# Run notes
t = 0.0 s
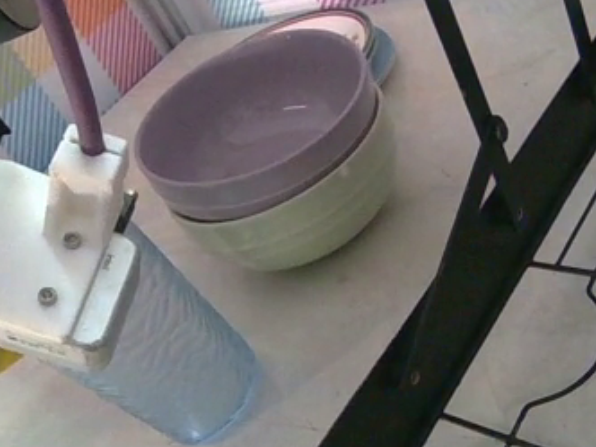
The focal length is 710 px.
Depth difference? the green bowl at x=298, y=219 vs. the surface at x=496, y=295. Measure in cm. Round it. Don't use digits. seven centimetres
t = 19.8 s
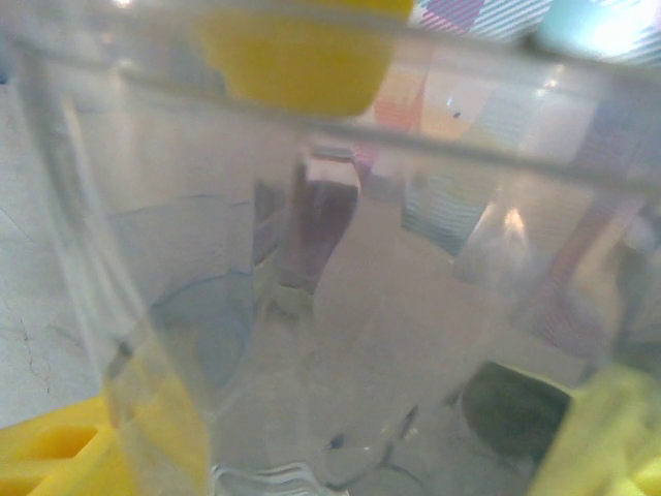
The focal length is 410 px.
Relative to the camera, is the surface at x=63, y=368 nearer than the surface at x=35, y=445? nope
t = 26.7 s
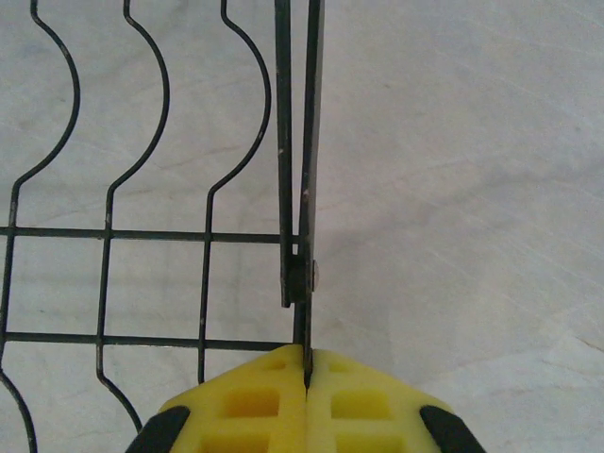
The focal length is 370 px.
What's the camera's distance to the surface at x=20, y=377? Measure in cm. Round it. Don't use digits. fifteen centimetres
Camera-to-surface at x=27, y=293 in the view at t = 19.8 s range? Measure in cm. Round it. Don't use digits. thirty-four centimetres
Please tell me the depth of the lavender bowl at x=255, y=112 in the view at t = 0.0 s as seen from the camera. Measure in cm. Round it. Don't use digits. forty-nine centimetres
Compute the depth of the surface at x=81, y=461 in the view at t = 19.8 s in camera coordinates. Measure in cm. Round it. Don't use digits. six centimetres
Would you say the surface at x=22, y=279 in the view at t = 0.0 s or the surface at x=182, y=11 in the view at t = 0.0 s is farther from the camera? the surface at x=182, y=11 in the view at t = 0.0 s
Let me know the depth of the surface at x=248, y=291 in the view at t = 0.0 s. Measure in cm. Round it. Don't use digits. forty-six centimetres
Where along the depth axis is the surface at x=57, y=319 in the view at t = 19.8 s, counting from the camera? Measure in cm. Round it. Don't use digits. thirty-four centimetres
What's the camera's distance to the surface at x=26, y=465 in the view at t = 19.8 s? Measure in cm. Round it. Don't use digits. six centimetres
